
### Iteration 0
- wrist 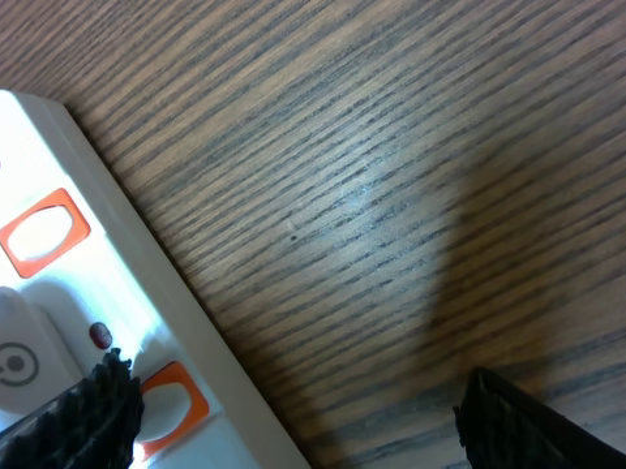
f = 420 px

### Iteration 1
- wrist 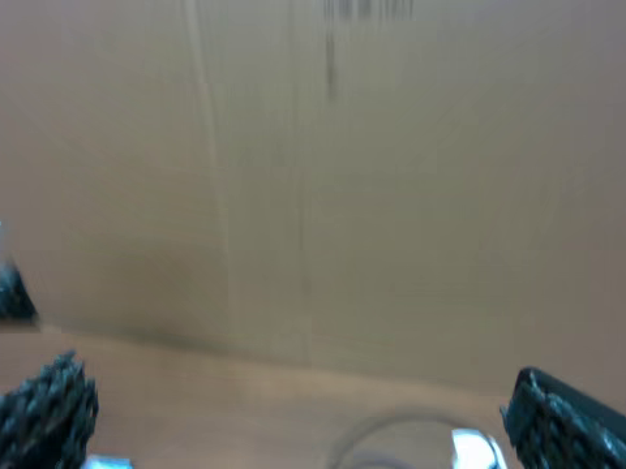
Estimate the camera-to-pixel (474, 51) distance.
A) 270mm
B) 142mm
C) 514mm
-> C)
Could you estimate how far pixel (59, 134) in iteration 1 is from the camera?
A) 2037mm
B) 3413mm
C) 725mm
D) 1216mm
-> C)

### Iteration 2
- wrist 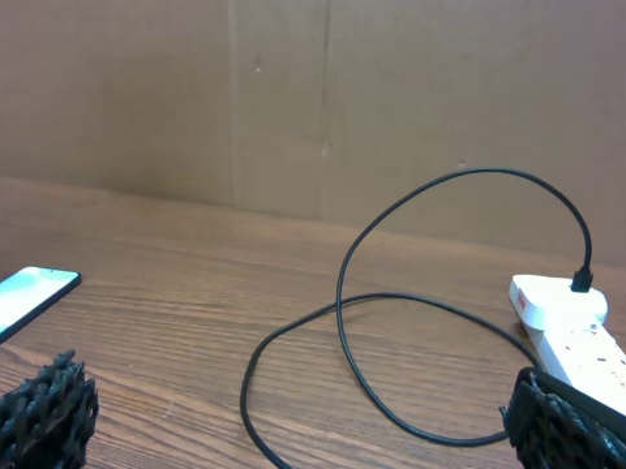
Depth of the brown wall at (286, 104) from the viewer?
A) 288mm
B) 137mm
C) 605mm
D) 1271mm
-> C)
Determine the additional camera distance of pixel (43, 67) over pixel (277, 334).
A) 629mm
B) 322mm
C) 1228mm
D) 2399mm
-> B)
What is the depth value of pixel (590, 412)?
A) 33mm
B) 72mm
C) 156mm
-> B)
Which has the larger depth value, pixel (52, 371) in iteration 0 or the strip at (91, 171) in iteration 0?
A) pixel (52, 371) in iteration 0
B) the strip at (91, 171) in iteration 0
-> B)
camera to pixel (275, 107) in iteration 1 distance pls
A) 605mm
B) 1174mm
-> A)
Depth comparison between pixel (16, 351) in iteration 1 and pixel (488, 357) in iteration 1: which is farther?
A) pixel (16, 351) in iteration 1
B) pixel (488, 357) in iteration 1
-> A)
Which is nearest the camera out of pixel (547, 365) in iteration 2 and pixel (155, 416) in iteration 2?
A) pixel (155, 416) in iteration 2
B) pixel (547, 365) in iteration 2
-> A)
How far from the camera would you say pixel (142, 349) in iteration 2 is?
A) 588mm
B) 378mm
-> B)
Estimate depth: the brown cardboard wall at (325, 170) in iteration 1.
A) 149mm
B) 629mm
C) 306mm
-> B)
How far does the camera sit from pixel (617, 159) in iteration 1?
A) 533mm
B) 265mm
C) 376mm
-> A)
